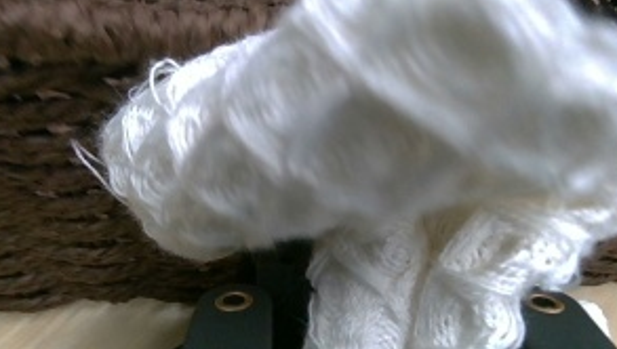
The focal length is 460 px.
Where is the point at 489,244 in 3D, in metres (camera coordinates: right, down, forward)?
(0.026, 0.010, 0.064)

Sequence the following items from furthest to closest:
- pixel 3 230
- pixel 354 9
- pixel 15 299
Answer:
pixel 15 299, pixel 3 230, pixel 354 9

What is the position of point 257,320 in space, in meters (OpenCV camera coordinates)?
(-0.008, 0.022, 0.068)

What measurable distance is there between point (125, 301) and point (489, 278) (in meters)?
0.137

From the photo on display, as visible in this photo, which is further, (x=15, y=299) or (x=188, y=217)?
(x=15, y=299)

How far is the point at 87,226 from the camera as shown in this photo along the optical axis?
0.402 feet

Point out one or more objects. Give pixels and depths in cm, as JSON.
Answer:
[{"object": "cloth", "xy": [401, 135], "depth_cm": 5.5}, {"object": "basket wall", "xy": [3, 186], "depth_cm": 10.9}]

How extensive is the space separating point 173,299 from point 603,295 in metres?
0.176

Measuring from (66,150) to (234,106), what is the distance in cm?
5.2

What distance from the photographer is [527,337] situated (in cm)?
6.4

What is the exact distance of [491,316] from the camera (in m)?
0.064

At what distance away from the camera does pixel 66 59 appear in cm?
8.7

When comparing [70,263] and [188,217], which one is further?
[70,263]

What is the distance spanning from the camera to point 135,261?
0.138m

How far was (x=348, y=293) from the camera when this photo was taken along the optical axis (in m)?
0.070

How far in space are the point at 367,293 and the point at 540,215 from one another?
0.027m

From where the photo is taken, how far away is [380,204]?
62 mm

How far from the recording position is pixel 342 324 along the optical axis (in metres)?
0.069
